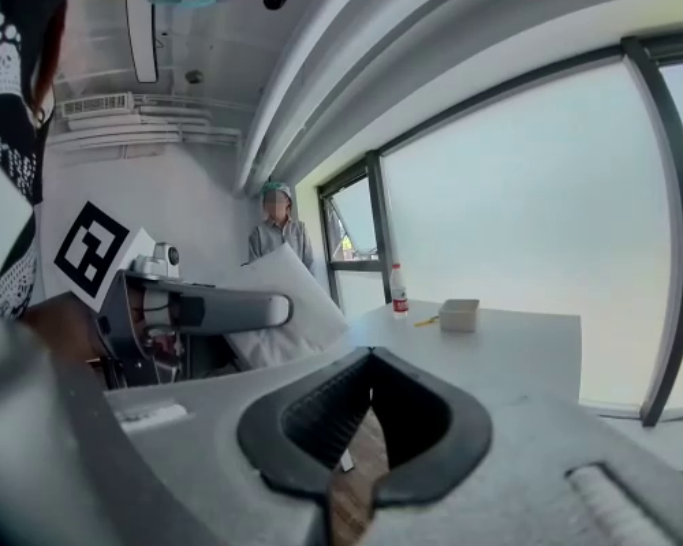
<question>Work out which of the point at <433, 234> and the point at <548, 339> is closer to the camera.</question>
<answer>point at <548, 339></answer>
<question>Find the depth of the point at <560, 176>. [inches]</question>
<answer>21.2</answer>
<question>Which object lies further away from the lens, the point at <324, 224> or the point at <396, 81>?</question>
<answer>point at <324, 224></answer>
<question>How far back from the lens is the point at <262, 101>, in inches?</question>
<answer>38.8</answer>
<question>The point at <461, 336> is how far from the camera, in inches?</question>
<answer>21.9</answer>
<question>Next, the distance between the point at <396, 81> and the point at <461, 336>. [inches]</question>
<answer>47.5</answer>
